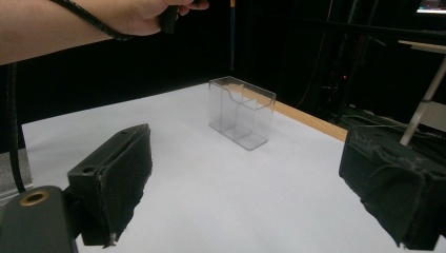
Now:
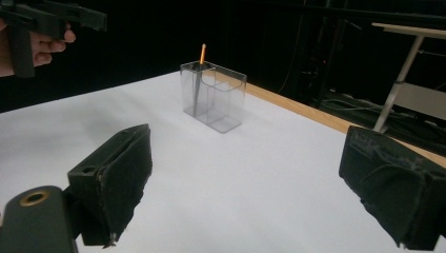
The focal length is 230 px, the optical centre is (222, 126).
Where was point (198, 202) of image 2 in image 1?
[226, 222]
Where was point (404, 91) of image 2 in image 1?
[431, 110]
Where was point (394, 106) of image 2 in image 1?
[420, 126]
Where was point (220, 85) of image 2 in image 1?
[249, 103]
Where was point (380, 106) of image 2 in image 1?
[404, 125]
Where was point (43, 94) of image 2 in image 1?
[71, 101]
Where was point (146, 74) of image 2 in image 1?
[168, 85]
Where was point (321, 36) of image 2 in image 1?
[342, 51]
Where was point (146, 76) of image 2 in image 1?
[168, 87]
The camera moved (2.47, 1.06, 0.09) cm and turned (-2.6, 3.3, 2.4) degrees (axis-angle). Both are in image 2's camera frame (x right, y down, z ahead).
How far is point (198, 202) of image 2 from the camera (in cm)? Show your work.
In image 1: (226, 222)
Lens distortion: small
With the camera's turn undone = (226, 222) rotated by (2.6, -3.3, -2.4) degrees = (217, 210)
Parallax in x = 217 - 198 = 19 px
Pixels from centre = 217 - 222 = -5 px
Depth = (focal length · move right - pixels from centre · move ahead) / parallax = (230 · 2.47 - (-5) · 0.09) / 19 = (568.1 - (-0.45)) / 19 = 568.55 / 19 = 29.9 cm
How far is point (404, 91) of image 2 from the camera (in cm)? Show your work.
In image 1: (431, 110)
Lens distortion: small
With the camera's turn undone = (431, 110) rotated by (2.6, -3.3, -2.4) degrees = (408, 92)
Parallax in x = 408 - 404 = 4 px, too small to triangulate
Depth by eye ≈ 141.8 cm
